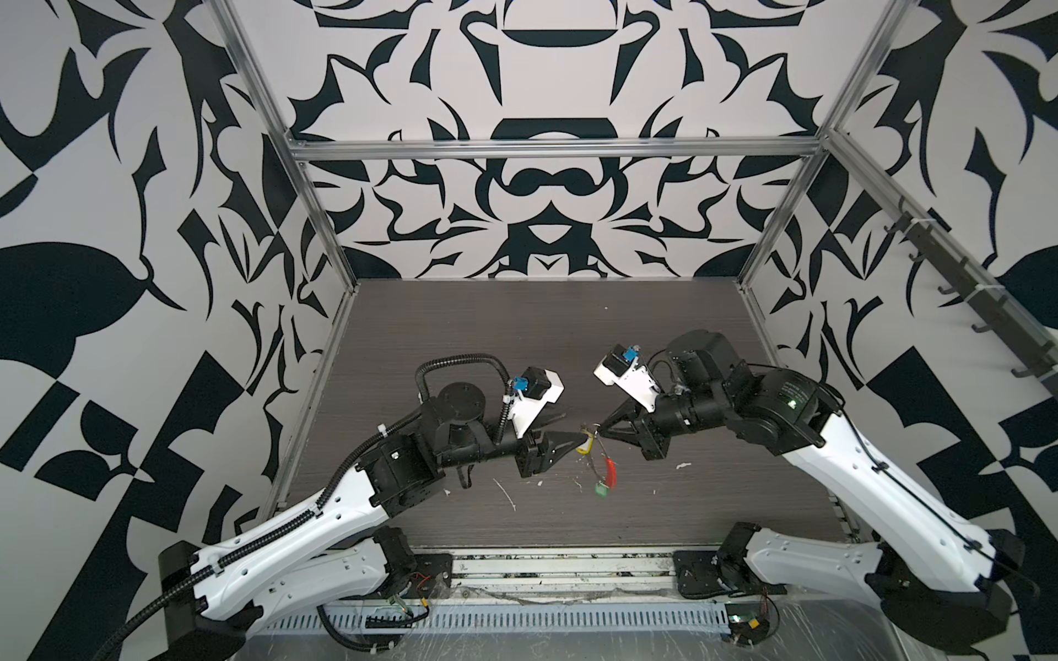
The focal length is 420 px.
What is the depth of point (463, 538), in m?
0.798
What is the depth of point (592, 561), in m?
0.775
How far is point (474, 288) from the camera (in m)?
1.252
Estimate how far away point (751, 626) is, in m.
0.708
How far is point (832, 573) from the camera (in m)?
0.517
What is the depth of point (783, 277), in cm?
110.0
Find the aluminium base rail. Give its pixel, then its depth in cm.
(481, 576), 76.2 cm
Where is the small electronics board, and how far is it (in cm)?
(745, 630), 70.9 cm
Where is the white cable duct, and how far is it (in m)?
(674, 612), 0.717 m
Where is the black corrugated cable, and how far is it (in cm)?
(323, 616), 71.0 cm
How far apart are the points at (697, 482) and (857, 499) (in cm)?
47.6
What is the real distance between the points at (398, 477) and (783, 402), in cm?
42.9
